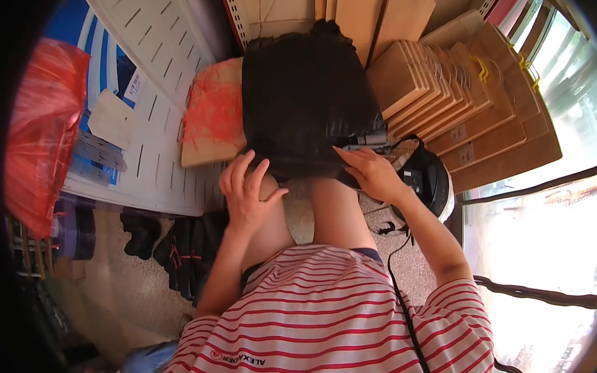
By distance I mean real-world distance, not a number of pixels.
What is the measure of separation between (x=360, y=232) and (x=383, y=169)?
8.81 inches

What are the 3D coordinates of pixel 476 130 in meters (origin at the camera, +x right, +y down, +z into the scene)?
(0.663, -0.213, 0.532)

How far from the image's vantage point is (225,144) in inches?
21.88

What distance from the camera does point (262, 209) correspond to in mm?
377

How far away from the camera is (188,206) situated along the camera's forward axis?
0.65m

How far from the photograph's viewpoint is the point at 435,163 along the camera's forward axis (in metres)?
0.57

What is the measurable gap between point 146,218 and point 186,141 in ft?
1.77

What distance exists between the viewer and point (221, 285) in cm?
35.3

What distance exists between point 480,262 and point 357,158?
0.88m

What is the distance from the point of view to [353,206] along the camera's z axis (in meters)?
0.51

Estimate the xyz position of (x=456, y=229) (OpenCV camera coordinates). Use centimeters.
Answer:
(79.9, 22.4, 79.9)

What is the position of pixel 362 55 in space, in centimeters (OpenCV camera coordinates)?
(27.3, -58.8, 74.4)

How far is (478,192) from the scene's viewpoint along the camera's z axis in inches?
33.00

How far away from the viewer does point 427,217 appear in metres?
0.31

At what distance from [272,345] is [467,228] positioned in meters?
1.08

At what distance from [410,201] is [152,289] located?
55.44 inches

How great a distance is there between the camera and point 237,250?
37.6cm

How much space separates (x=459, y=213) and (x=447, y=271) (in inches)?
29.49
